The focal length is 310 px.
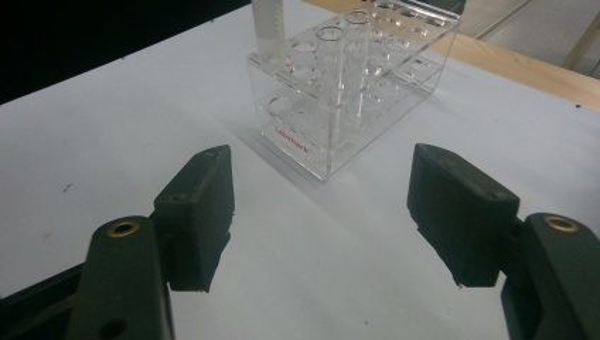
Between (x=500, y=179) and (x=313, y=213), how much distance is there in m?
0.14

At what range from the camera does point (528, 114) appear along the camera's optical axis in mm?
276

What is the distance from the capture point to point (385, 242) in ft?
0.66

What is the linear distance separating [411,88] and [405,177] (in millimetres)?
80

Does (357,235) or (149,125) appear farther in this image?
(149,125)

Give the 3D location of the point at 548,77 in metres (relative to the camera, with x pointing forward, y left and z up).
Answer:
(0.347, -0.283, 0.105)

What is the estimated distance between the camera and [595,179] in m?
0.23

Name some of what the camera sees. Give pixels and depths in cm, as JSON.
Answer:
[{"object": "tabletop", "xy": [106, 142], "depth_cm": 26.5}]

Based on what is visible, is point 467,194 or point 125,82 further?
point 125,82

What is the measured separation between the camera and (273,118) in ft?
0.78

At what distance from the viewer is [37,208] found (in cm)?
22.2

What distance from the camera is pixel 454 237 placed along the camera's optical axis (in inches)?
3.16

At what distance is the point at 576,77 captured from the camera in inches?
13.62

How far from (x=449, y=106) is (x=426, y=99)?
21 millimetres

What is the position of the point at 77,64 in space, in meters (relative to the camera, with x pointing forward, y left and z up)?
(0.438, 0.320, 0.151)

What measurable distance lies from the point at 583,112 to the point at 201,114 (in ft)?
1.14

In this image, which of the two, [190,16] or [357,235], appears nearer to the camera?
[357,235]

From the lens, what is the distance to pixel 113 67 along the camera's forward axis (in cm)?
34.2
